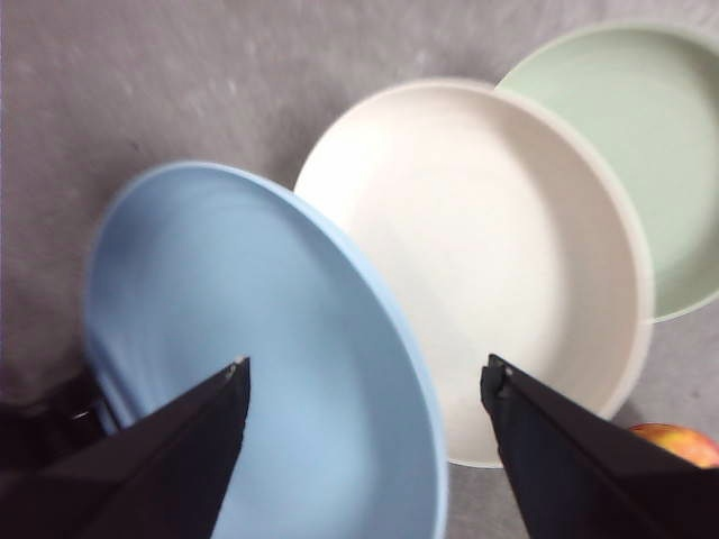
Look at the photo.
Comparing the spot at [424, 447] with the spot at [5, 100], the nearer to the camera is the spot at [424, 447].
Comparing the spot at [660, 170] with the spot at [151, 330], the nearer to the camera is the spot at [151, 330].
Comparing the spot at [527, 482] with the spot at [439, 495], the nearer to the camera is the spot at [527, 482].
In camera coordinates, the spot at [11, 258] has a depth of 31 centimeters.
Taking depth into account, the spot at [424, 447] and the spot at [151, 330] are 15 centimeters apart.
